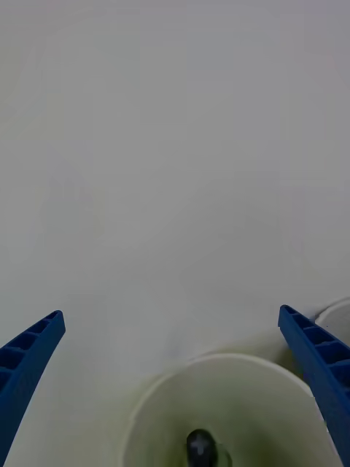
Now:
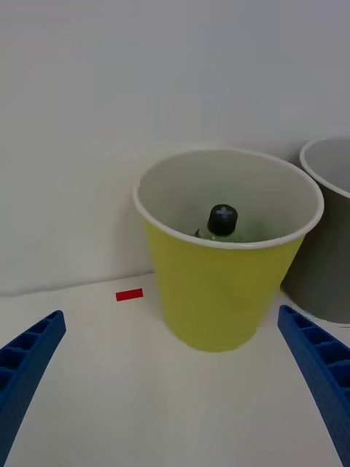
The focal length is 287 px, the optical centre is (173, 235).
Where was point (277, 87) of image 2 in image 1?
[263, 279]
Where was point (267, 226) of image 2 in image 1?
[287, 440]
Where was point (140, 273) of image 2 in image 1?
out of view
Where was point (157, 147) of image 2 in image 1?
[140, 370]
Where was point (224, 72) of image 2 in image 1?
[200, 286]
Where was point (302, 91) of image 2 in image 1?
[292, 273]
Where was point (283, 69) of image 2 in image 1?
[266, 263]
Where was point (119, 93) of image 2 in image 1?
[84, 340]
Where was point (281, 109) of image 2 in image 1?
[272, 296]
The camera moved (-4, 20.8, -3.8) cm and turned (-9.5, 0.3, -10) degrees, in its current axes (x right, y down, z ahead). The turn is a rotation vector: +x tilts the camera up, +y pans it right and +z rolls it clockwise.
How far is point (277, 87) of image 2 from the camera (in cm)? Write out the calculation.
Same point in image 1: (263, 279)
Lens distortion: small
With the camera's turn undone = (263, 279) rotated by (9.5, -0.3, 10) degrees = (255, 246)
Shift in y = 246 - 87 = 159 px
Pixels from centre = 246 - 235 = 11 px
Depth = (focal length * move down - pixels from centre * move ahead) / shift = (287 * 20.8 - 11 * (-3.8)) / 159 = (5969.6 - (-41.8)) / 159 = 6011.4 / 159 = 37.8 cm
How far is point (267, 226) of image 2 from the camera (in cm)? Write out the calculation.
Same point in image 1: (287, 440)
Lens distortion: small
With the camera's turn undone = (287, 440) rotated by (9.5, -0.3, 10) degrees = (244, 389)
Shift in y = 389 - 226 = 163 px
Pixels from centre = 389 - 235 = 154 px
Depth = (focal length * move down - pixels from centre * move ahead) / shift = (287 * 20.8 - 154 * (-3.8)) / 163 = (5969.6 - (-585.2)) / 163 = 6554.8 / 163 = 40.2 cm
